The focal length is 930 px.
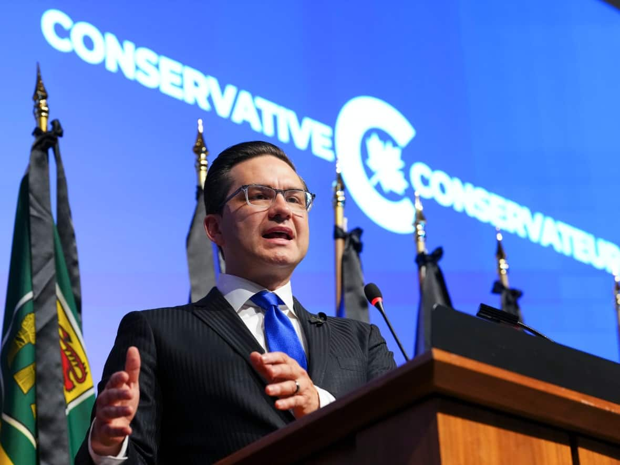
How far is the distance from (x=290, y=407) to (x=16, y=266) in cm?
203

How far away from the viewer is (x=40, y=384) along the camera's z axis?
3.12 meters

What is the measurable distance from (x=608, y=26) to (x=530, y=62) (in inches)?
39.8

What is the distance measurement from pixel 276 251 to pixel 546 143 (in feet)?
13.7

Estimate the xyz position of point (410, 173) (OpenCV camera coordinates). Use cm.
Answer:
(56, -33, 522)

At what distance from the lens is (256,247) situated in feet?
7.14

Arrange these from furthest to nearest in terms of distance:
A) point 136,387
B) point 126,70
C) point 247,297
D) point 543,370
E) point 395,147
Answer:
point 395,147, point 126,70, point 247,297, point 136,387, point 543,370

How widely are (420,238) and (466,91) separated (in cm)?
122

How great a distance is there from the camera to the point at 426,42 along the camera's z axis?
18.5 feet

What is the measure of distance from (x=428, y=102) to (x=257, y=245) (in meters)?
3.51

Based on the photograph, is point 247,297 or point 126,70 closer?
point 247,297

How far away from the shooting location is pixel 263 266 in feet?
7.11

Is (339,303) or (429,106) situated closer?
(339,303)

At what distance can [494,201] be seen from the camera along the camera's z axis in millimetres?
5488

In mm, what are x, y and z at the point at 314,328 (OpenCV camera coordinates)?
(10, 221, 2139)

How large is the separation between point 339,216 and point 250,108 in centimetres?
72

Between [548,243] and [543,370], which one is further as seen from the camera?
[548,243]

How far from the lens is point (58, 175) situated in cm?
359

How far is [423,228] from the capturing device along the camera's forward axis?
500 cm

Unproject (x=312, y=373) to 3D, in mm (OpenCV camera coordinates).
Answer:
(6, 300, 1977)

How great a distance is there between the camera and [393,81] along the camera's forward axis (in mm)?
5375

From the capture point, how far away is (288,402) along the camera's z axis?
65.8 inches

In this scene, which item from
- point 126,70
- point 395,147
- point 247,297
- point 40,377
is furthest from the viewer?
point 395,147
